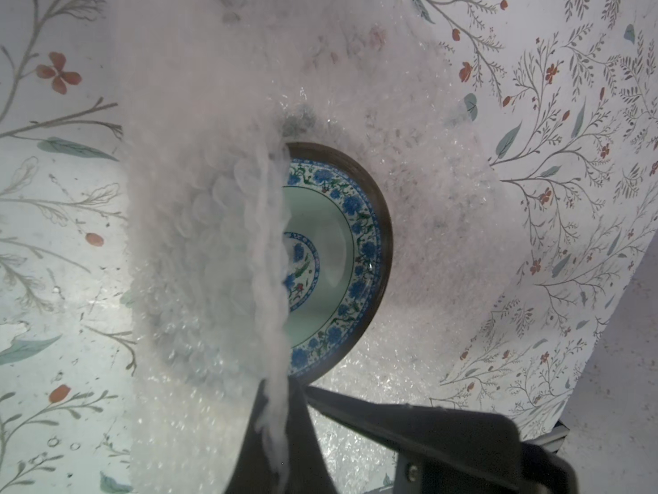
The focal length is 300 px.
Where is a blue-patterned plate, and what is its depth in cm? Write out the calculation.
Location: (338, 237)
Edge pixels: (338, 151), (338, 360)
Apparent size = 360 − 151 = 209 px
True size ≈ 12.9 cm
Distance from the camera = focal length × true size / apparent size = 300 × 12.9 / 209 = 18.5 cm
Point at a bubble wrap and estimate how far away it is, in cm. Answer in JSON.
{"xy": [267, 50], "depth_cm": 15.1}
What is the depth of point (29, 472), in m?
0.164
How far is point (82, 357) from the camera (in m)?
0.156
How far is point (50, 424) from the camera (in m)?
0.160
